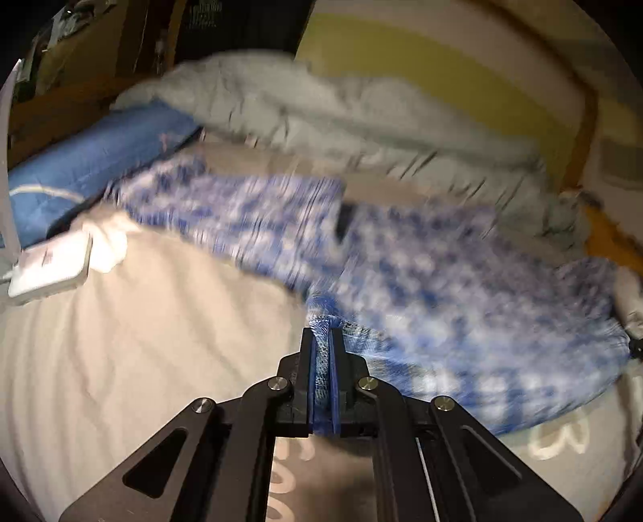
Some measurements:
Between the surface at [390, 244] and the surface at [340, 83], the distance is 51.8 cm.
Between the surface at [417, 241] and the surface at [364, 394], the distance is 33.8 cm.
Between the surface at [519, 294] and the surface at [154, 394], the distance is 46.9 cm.
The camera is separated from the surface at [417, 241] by 36.8 cm.
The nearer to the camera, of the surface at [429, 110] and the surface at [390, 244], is the surface at [390, 244].
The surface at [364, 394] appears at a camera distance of 7.2 cm.
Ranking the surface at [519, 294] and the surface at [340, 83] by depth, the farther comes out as the surface at [340, 83].
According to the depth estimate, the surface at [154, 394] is 12.2 cm from the camera.
